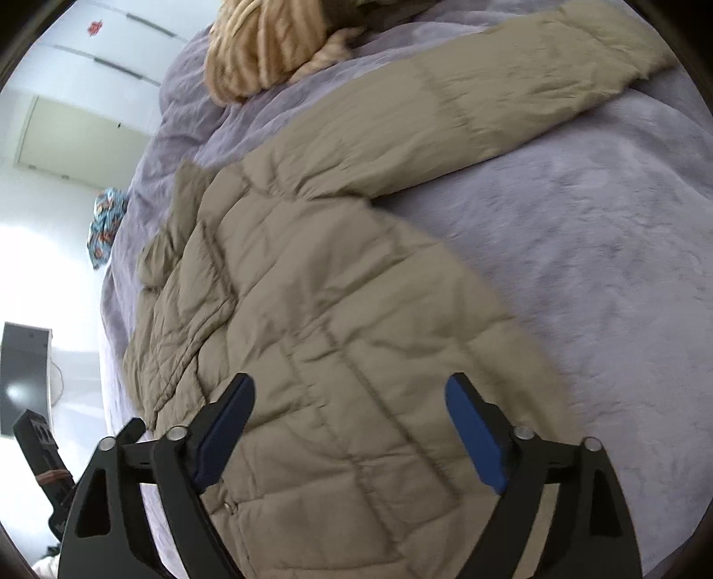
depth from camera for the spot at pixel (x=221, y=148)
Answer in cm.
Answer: 41.7 centimeters.
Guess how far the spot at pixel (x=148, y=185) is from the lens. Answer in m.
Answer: 0.533 meters.
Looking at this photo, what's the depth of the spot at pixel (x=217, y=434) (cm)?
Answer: 7.0 centimeters.
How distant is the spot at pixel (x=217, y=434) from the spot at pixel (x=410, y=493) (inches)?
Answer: 4.6 inches.
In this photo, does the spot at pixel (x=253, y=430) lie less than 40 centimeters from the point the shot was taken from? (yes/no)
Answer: Yes.
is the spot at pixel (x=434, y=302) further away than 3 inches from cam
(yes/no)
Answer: Yes.
